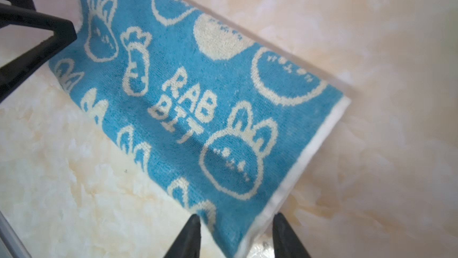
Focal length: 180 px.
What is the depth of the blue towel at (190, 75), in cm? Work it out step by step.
Physical size ≈ 12.1 cm
Endpoints: (134, 160), (225, 24)
Size in the image = √((225 - 134)² + (160 - 24)²) = 164 px
Depth = focal length · physical size / size in the image = 180 · 12.1 / 164 = 13.3 cm
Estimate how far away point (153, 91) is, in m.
0.156
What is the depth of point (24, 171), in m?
0.222
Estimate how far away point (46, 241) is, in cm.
19.6
